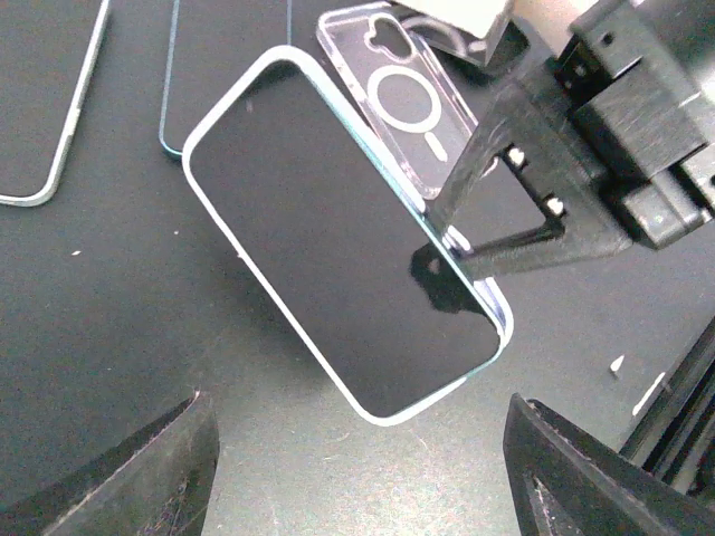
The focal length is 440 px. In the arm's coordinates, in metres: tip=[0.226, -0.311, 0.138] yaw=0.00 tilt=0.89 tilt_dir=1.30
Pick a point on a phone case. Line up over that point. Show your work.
Phone case: at (396, 78)
Spot straight below the gripper: (276, 439)
Offset right in the picture ≈ 0.064 m
Offset up in the picture ≈ 0.246 m
Picture right, in the arm's axes = (cos(yaw), sin(yaw)) = (cos(0.00), sin(0.00)) = (1.000, 0.000)
Picture up, in the arm's axes = (-sin(yaw), cos(yaw)) = (0.000, 1.000)
Move = offset right × picture right + offset up × picture up = 0.064 × (1.000, 0.000) + 0.246 × (0.000, 1.000) = (0.064, 0.246) m
New position = tip + move = (0.226, -0.311) + (0.064, 0.246) = (0.290, -0.065) m
Distance to move = √(0.064² + 0.246²) = 0.254 m
Lined up before the move (within 0.02 m)? 0.254 ≥ 0.02, so no
